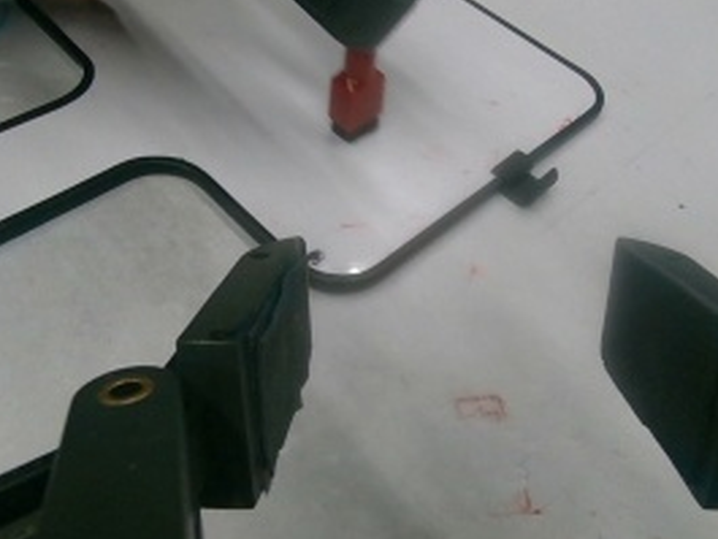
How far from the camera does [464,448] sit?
153 mm

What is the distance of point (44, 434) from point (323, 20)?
0.128m

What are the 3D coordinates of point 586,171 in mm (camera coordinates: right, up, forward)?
(87, 37, 217)

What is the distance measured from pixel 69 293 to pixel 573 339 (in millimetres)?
146

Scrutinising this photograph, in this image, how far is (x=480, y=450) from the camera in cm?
15.3

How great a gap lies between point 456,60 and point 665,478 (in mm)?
176

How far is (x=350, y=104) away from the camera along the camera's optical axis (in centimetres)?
19.4

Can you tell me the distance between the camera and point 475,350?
0.170 meters

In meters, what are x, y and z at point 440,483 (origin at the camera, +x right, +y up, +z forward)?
(0.021, -0.054, 0.148)

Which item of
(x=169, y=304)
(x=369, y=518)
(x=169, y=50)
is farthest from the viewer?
(x=169, y=50)

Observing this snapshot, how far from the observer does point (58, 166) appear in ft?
0.630

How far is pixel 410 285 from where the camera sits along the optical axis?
0.181 meters

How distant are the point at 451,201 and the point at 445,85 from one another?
0.063 meters

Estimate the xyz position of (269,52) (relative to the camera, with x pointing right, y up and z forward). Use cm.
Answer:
(-3.5, 8.5, 23.5)

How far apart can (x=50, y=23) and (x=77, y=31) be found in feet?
0.036

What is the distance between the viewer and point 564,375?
0.167 metres

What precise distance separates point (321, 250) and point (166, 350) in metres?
0.052

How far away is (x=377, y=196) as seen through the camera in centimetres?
19.6

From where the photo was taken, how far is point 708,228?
0.206 m

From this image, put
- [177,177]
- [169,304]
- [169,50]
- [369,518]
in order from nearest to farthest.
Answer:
1. [369,518]
2. [169,304]
3. [177,177]
4. [169,50]

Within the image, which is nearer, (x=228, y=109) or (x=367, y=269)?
(x=367, y=269)

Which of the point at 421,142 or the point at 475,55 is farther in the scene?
the point at 475,55

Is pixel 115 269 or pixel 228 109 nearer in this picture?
pixel 115 269
